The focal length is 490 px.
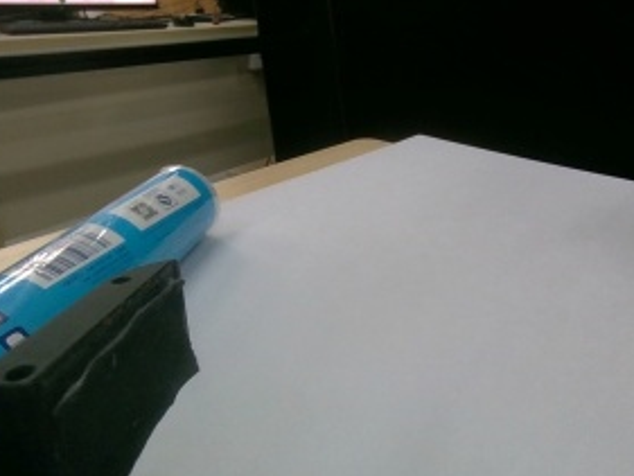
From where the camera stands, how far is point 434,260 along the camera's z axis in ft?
1.210

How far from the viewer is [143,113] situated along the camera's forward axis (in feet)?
5.369

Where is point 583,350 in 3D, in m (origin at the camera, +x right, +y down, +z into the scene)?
(0.155, 0.066, 0.268)

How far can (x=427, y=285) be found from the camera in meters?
0.339

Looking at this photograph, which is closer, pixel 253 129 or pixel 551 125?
pixel 551 125

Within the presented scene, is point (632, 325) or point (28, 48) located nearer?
point (632, 325)

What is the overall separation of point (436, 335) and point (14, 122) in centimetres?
145.0

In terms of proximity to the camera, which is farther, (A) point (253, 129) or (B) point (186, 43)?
(A) point (253, 129)

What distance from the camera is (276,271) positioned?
1.201 feet

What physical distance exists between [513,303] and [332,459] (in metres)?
0.166

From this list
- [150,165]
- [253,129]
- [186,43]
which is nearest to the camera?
[186,43]

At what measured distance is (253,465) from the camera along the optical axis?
8.54 inches

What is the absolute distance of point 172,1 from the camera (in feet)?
6.921

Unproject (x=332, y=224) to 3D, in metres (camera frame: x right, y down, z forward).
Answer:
(0.015, -0.012, 0.434)

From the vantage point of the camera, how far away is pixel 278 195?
500 mm

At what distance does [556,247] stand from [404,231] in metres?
0.125

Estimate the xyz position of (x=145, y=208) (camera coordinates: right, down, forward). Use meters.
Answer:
(-0.113, -0.019, 0.341)

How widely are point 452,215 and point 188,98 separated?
148.3cm

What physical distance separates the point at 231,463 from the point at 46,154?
1.484m

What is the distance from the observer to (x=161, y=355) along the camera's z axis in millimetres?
82

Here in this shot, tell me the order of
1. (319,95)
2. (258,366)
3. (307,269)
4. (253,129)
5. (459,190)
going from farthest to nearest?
(253,129) → (319,95) → (459,190) → (307,269) → (258,366)

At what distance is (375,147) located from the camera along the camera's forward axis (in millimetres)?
706

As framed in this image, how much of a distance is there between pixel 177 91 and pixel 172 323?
1743 mm
